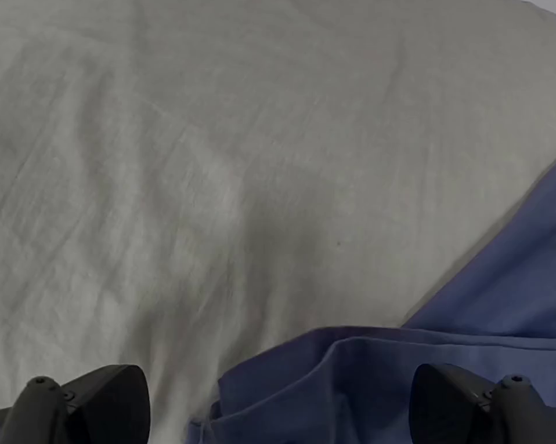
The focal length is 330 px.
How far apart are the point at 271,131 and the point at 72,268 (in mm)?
135

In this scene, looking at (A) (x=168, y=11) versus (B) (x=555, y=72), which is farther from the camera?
(B) (x=555, y=72)

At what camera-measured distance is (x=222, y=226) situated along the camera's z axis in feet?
0.522

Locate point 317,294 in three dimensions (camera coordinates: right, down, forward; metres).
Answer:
(0.018, 0.034, 0.150)

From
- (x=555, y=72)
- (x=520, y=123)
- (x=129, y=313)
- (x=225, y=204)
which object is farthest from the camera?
(x=555, y=72)

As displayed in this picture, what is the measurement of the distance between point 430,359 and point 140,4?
0.375 meters

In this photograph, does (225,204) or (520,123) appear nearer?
(225,204)

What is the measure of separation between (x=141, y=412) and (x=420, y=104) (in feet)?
0.870

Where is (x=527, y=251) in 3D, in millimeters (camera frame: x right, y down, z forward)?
(165, 20, 176)

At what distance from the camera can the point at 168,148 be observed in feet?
0.588

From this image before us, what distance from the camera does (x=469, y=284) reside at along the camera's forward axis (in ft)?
0.530

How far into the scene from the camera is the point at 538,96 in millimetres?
289

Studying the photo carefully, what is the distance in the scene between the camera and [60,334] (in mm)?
122

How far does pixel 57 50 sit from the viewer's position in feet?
0.716

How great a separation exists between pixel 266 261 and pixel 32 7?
40.2 centimetres

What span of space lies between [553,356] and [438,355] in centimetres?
9.3

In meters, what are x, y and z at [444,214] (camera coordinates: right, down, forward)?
(0.102, -0.004, 0.185)

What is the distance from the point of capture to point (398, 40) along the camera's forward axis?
0.281m

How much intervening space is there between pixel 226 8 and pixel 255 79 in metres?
0.119

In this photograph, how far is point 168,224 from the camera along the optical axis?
15.6 cm

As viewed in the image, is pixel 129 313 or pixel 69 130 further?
pixel 69 130

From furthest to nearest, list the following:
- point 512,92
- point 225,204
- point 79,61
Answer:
point 512,92
point 79,61
point 225,204

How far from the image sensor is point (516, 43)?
14.45 inches
